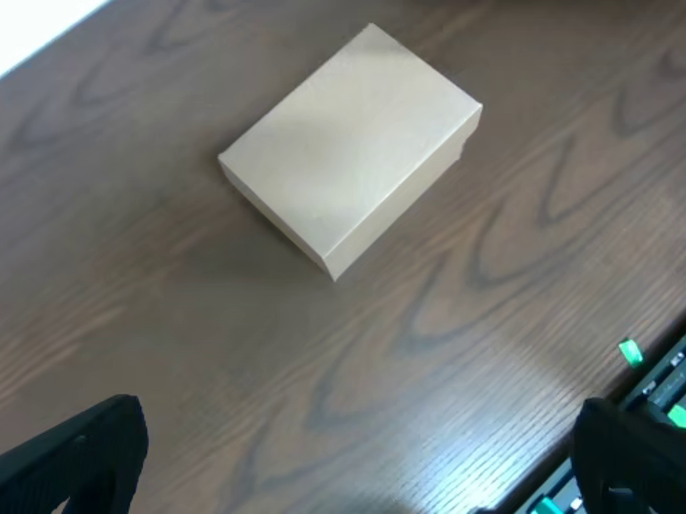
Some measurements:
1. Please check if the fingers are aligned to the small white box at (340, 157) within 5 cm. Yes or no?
yes
